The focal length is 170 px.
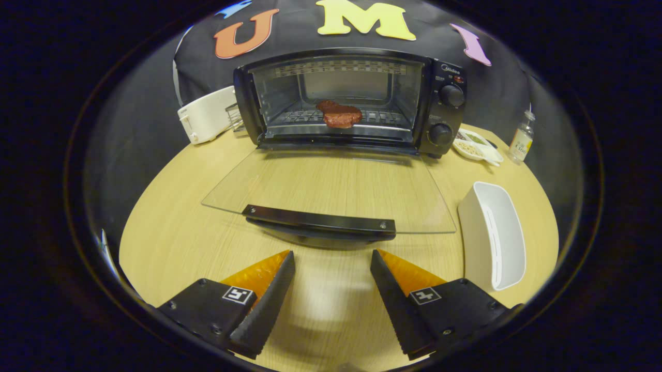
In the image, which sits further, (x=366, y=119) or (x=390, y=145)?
(x=366, y=119)

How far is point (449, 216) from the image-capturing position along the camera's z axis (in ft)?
0.566

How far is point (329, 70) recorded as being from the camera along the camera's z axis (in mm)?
227

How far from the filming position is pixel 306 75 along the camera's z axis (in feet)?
1.087

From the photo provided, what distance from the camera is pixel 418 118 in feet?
0.672

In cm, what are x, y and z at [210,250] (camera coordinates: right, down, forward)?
(-15.0, 8.5, 14.1)

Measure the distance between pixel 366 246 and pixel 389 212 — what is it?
2.20 inches

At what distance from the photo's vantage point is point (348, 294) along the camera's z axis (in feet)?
0.373

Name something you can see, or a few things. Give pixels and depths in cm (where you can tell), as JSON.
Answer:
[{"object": "white toaster", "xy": [207, 114], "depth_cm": 32.3}, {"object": "white rectangular dish", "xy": [494, 235]}, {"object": "little bottle", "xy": [521, 139]}, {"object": "black toaster oven", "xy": [444, 98], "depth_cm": 15.5}]

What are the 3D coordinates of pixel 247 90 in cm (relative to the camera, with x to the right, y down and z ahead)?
(-14.3, -18.2, 19.4)

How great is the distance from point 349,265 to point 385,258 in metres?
0.035

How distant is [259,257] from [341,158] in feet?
0.684

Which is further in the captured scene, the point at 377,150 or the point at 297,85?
the point at 297,85

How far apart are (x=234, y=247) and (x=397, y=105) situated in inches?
16.74

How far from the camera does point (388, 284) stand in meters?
0.091

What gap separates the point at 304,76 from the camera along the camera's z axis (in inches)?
13.12

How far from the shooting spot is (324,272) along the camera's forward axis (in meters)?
0.133

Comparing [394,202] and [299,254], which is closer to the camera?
[299,254]
